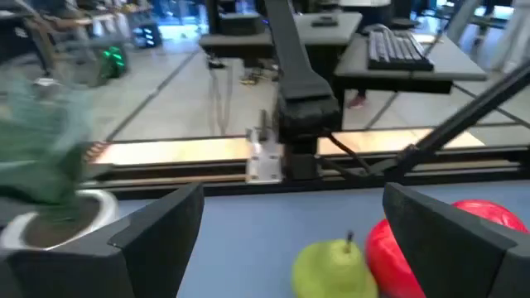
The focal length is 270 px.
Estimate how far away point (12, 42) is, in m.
2.89
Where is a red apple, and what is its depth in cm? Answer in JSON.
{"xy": [396, 281], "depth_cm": 23.8}
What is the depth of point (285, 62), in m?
0.40
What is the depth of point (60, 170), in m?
0.23
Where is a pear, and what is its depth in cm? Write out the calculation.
Position in the image: (332, 274)
Endpoints: (294, 265), (366, 265)
Size in pixels = 366 - 294 = 72 px
True size ≈ 6.4 cm
Depth = focal length × true size / size in pixels = 270 × 6.4 / 72 = 24.0 cm
